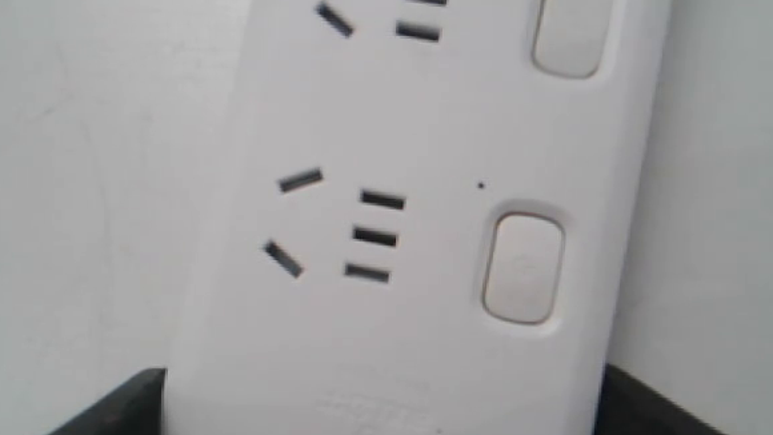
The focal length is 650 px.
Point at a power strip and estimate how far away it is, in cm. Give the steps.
Position in the image: (388, 375)
Edges: (221, 210), (619, 284)
Size in pixels = √((619 - 221)² + (284 - 210)²) = 405 px
True size ≈ 6.9 cm
Distance = focal length × true size / size in pixels = 650 × 6.9 / 405 = 11.1 cm
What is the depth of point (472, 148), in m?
0.112
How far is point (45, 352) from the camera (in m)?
0.139
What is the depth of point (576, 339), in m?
0.107
